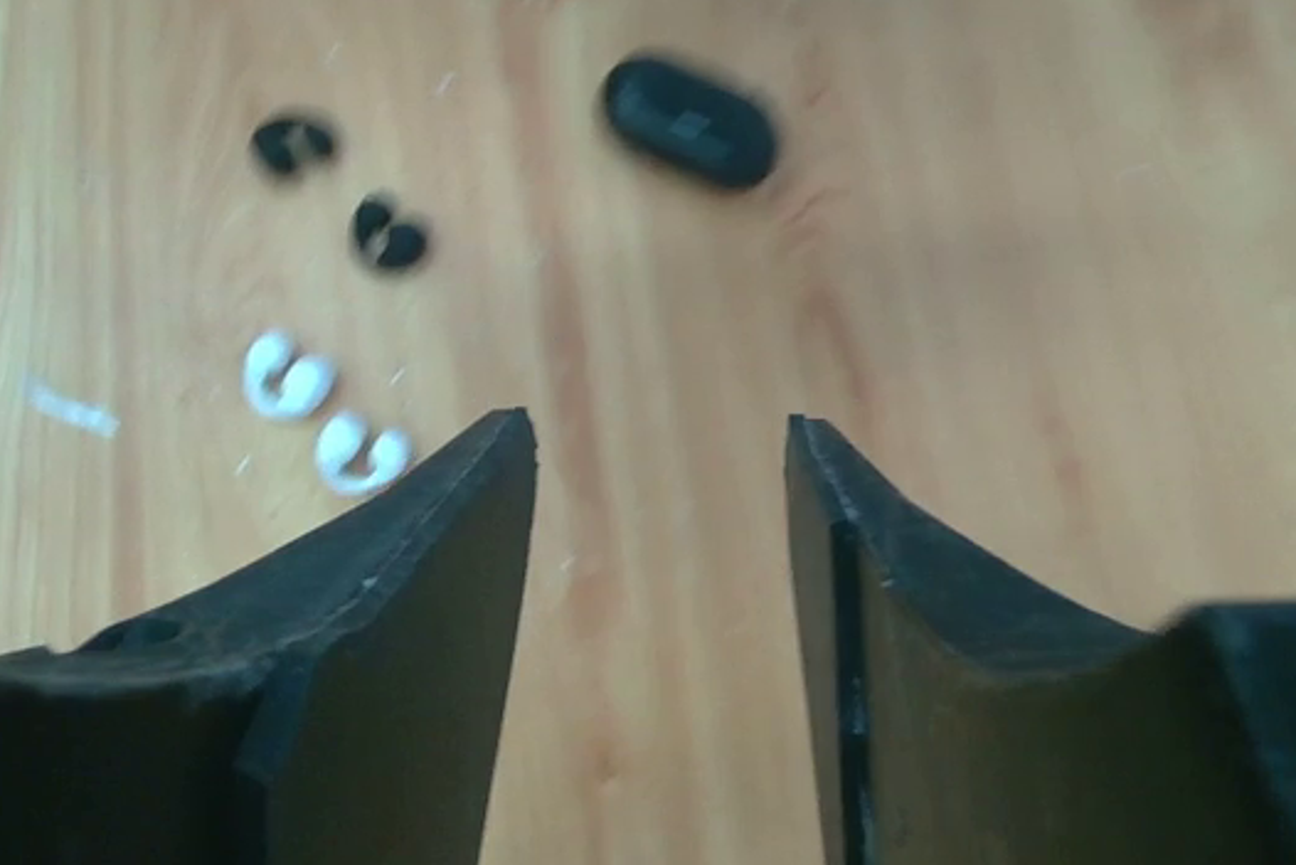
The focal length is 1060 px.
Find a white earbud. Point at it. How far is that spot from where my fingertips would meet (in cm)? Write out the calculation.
Where the fingertips would meet: pixel (659, 445), depth ~ 14.9 cm
White earbud: pixel (301, 390), depth ~ 33.1 cm
Forward = object depth - fingertip depth = 33.1 - 14.9 = 18.2 cm
Right of the fingertips ~ -11.9 cm
Down from the fingertips ~ 0.5 cm
Total distance = sqrt(forward**2 + right**2 + down**2) = sqrt(18.2**2 + (-11.9)**2 + 0.5**2) = 21.8 cm
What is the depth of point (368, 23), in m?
0.38
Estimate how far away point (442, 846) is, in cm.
10.4
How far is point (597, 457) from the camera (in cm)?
35.4
